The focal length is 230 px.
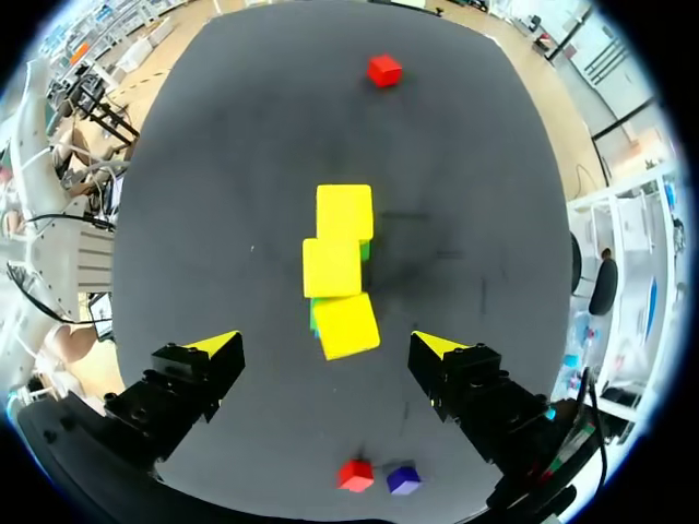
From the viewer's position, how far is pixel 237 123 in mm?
220

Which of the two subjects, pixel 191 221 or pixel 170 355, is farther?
pixel 191 221

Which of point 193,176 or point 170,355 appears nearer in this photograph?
point 170,355

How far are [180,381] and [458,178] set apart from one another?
28.1 cm

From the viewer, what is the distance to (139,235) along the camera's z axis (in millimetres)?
207

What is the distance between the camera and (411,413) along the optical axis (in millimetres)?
199

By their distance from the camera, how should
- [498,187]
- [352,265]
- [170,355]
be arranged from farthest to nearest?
[498,187]
[352,265]
[170,355]

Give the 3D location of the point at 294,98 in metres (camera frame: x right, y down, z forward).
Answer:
(-0.046, -0.183, 0.224)

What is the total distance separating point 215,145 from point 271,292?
0.580ft

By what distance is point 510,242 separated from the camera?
0.708ft

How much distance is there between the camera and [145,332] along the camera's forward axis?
198 mm

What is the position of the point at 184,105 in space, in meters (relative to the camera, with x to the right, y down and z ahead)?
(-0.211, -0.210, 0.223)

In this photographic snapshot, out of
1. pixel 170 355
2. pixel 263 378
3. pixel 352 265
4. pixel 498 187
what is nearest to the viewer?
pixel 170 355

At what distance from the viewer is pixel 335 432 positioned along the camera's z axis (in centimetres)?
19.6

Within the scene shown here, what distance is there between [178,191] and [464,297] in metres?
0.333

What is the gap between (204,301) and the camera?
204 millimetres

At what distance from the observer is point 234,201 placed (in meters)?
0.212

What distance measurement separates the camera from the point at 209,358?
69 mm

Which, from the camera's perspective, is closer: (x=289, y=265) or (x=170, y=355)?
(x=170, y=355)

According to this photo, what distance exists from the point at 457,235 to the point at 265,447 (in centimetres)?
32.3

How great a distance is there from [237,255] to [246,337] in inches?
3.15

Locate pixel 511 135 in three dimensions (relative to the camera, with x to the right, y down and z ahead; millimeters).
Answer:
(261, -174, 229)

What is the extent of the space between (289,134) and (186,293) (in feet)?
0.656
